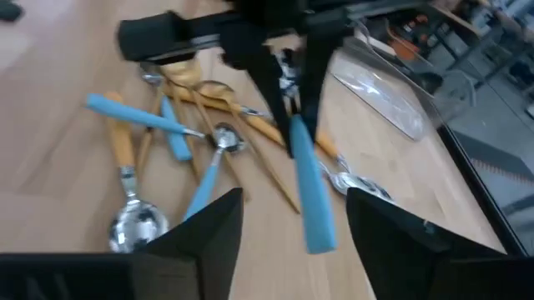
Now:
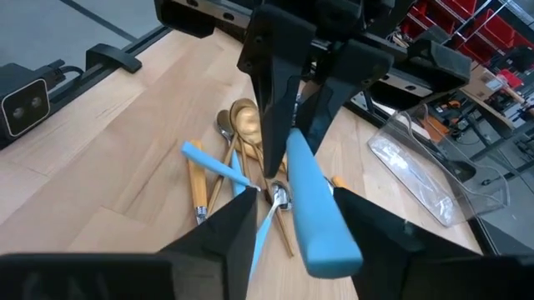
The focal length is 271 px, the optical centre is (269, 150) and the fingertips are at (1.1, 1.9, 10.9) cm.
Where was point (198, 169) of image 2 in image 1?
[121, 125]
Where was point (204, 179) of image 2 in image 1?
[128, 135]
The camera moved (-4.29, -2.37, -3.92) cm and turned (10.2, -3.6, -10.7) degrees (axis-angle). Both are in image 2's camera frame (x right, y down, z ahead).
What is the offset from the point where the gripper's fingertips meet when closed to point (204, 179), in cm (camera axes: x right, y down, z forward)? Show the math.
Same point in image 1: (128, 135)
Lens distortion: small
With the camera's turn undone = (128, 135) rotated by (-10.2, 3.6, 10.7) degrees = (150, 159)
Shift in x = 150 - 204 = -54 px
Pixels from centre = 150 - 269 = -119 px
Depth = (focal length * move right - pixels from centre * move ahead) / shift = (271 * (-4.29) - (-119) * (-3.92)) / (-54) = (-1162.59 - 466.48) / (-54) = -1629.07 / (-54) = 30.2 cm
Right of the camera = (x - centre x) * depth / focal length = (204 - 269) * 30.2 / 271 = -7.2 cm
Down from the camera = (y - centre y) * depth / focal length = (179 - 150) * 30.2 / 271 = 3.2 cm
From the fingertips = (right, down, depth) - fingertips = (-7.2, 3.2, 30.2) - (1.1, 1.9, 10.9) = (-8.3, 1.3, 19.3) cm
Would closing now pinch that exact spot? no
